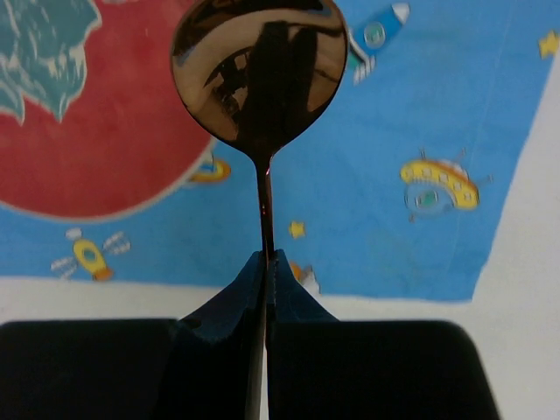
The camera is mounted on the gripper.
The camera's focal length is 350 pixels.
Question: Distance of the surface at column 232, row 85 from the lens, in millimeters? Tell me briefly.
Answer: The surface at column 232, row 85 lies at roughly 93 millimeters from the camera.

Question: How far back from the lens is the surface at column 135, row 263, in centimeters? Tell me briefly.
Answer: The surface at column 135, row 263 is at a depth of 25.8 centimeters.

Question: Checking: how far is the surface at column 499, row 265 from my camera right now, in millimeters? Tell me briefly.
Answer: The distance from the camera to the surface at column 499, row 265 is 250 millimeters.

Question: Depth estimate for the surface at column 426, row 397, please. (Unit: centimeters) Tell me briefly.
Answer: The distance from the camera to the surface at column 426, row 397 is 2.9 centimeters.

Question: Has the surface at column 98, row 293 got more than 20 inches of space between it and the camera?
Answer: no

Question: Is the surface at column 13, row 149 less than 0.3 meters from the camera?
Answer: yes

